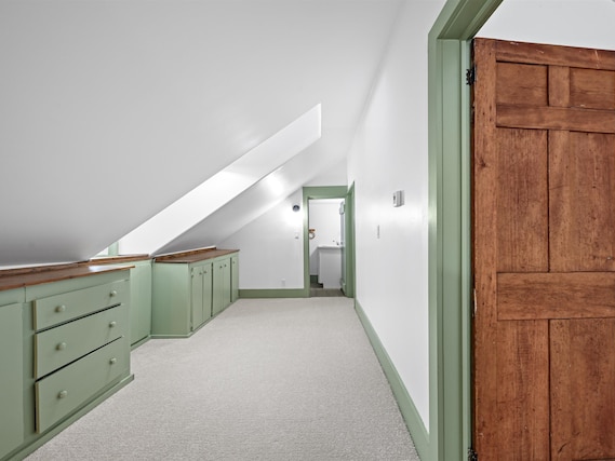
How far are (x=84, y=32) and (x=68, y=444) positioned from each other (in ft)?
6.44

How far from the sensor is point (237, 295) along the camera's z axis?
19.6ft

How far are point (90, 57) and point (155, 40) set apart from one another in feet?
0.85

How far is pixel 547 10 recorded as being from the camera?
1.56m

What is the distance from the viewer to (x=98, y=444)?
1.82 m

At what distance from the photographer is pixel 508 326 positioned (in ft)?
4.69

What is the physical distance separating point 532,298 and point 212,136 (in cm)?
208

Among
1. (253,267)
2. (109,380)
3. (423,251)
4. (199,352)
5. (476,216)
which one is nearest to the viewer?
(476,216)

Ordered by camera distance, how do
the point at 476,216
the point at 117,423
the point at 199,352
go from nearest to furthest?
the point at 476,216 < the point at 117,423 < the point at 199,352

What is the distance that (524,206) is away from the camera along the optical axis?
57.0 inches

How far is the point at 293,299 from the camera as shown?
589cm

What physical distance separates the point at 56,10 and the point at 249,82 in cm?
112

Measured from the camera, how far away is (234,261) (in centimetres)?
568

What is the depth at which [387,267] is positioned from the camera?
2.63 m

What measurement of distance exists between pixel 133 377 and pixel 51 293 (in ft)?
3.50

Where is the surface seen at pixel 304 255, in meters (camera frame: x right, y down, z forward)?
(-0.05, 0.45, 6.18)

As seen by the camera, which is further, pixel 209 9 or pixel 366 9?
pixel 366 9

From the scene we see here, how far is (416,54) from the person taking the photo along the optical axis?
175 cm

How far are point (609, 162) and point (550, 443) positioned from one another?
1225 millimetres

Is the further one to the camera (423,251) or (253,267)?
(253,267)

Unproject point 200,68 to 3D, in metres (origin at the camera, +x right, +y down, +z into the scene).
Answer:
(-0.53, -0.80, 1.71)

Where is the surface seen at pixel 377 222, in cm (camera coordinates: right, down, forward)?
(63, -7, 307)

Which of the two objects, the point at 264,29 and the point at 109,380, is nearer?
the point at 264,29
